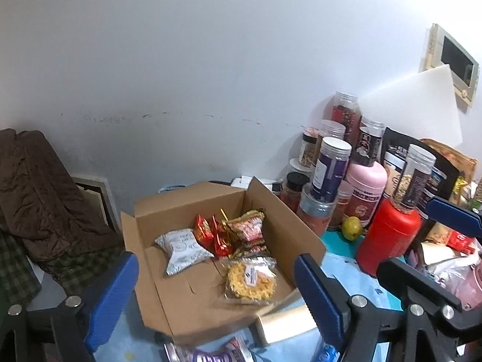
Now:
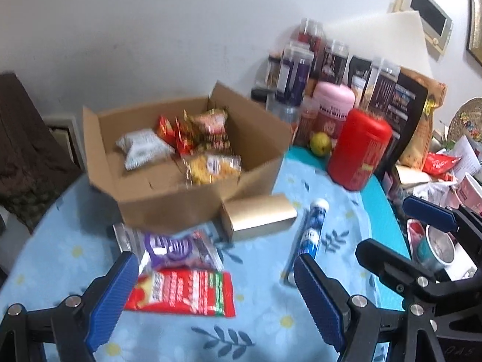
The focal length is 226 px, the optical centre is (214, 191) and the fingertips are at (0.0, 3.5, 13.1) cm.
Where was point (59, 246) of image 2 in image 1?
[113, 350]
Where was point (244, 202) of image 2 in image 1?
[277, 314]
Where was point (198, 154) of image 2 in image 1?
[236, 258]
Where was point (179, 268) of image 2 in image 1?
out of view
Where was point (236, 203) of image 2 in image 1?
[269, 316]
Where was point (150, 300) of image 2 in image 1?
out of view
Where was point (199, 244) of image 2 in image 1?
[237, 356]
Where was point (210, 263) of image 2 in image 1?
out of view
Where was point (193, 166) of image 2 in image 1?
[233, 278]
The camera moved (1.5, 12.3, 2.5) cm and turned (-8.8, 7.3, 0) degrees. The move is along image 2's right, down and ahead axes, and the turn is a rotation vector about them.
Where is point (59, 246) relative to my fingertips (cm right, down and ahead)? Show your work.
In image 1: (113, 350)
Lens distortion: too large to triangulate
Depth ≈ 24.0 cm
Right of the camera ≈ -20.2 cm
Down from the camera ≈ 7.2 cm
Offset = (right, down, depth) - fingertips = (-20.2, 7.2, 24.0) - (0.0, 3.5, 13.1) = (-20.2, 3.7, 10.9) cm
Between the fingers? no
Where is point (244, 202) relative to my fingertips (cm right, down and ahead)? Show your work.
In image 1: (277, 314)
Lens distortion: too large to triangulate
Depth ≈ 30.2 cm
Right of the camera = (x - centre x) · depth / focal length = (244 - 214) · 30.2 / 226 = 4.0 cm
Down from the camera = (y - centre y) · depth / focal length = (202 - 191) · 30.2 / 226 = 1.5 cm
Offset = (right, down, depth) - fingertips = (4.0, 1.5, 30.2) - (0.0, 3.5, 13.1) = (4.0, -2.0, 17.1) cm
Between the fingers? no
